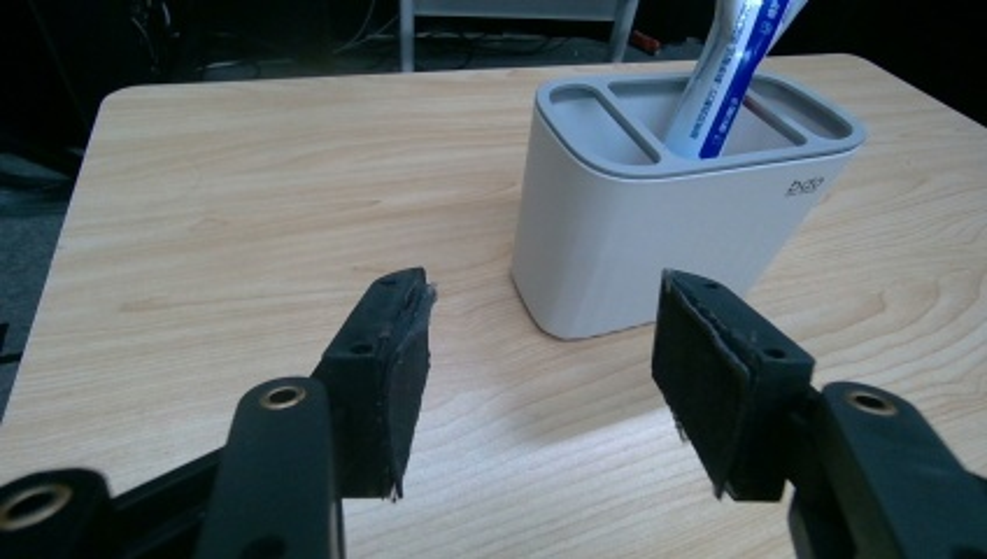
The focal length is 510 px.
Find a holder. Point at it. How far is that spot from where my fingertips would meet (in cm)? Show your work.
Where the fingertips would meet: at (536, 313), depth ~ 11.4 cm
Holder: at (664, 210), depth ~ 20.8 cm
Ahead = object depth - fingertip depth = 20.8 - 11.4 = 9.4 cm
Right of the fingertips ~ 6.1 cm
Down from the fingertips ~ -3.6 cm
Distance = sqrt(ahead**2 + right**2 + down**2) = sqrt(9.4**2 + 6.1**2 + (-3.6)**2) = 11.8 cm
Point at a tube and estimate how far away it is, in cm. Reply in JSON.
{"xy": [734, 71], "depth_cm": 21.7}
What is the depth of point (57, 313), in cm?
25.1
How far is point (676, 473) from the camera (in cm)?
23.1
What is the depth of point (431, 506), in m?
0.210
